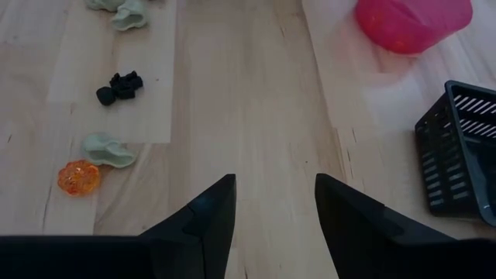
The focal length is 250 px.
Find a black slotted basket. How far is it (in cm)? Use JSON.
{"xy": [455, 129], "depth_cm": 18.6}
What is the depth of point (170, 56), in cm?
22.6
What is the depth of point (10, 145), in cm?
17.2
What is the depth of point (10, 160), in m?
0.168
